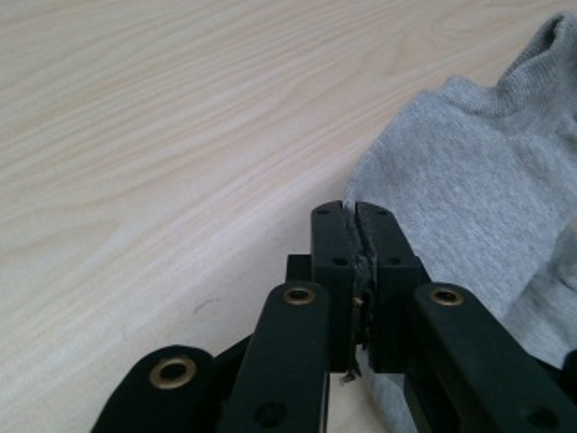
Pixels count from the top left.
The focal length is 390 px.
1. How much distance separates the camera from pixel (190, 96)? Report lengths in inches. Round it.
Depth: 9 in.
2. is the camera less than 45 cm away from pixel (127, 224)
Yes.
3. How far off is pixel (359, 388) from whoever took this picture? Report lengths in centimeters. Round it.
Around 16 cm.
